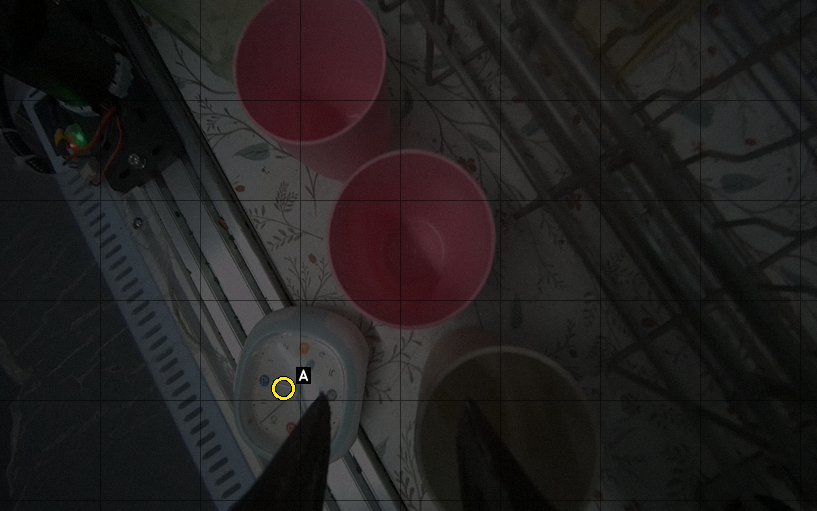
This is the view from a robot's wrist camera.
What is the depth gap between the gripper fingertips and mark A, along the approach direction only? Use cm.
8.4 centimeters or so.
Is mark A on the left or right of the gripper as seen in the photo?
Mark A? left.
